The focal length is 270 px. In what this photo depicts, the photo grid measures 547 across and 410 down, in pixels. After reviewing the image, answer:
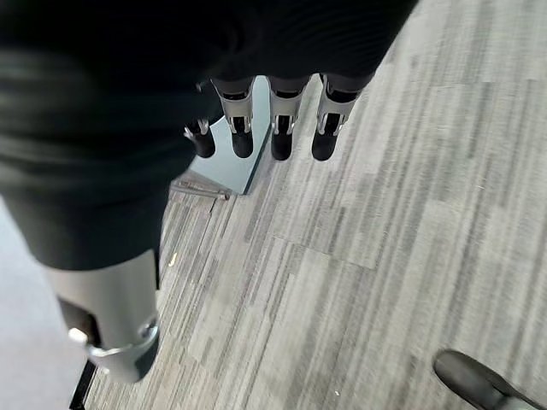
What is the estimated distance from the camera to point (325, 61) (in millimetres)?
82

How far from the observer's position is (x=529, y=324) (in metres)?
0.439

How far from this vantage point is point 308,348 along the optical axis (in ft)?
2.153

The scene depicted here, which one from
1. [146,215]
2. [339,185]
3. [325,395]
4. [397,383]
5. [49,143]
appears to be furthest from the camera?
[339,185]

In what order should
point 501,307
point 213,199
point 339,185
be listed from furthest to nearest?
point 213,199, point 339,185, point 501,307

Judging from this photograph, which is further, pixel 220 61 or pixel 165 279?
pixel 165 279

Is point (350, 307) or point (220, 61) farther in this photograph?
point (350, 307)

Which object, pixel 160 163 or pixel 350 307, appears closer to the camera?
pixel 160 163

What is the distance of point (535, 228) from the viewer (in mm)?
468

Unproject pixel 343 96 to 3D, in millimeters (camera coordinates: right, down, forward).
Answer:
(38, -57, 127)

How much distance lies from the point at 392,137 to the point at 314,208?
257 millimetres

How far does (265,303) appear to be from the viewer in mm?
767

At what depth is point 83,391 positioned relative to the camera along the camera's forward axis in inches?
46.38

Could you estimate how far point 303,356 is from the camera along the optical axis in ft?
2.157

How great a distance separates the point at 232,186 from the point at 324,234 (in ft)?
1.118

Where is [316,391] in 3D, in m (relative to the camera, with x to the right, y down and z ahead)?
(0.127, 0.396, 0.619)

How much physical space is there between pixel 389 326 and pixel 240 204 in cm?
56.6

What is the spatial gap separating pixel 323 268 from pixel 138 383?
875 millimetres

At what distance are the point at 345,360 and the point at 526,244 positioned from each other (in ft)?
1.325

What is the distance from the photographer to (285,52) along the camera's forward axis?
0.242 feet

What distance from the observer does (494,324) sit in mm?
466

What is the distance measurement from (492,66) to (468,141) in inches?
6.82

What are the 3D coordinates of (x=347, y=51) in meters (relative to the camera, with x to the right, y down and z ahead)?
(0.025, -0.049, 0.080)
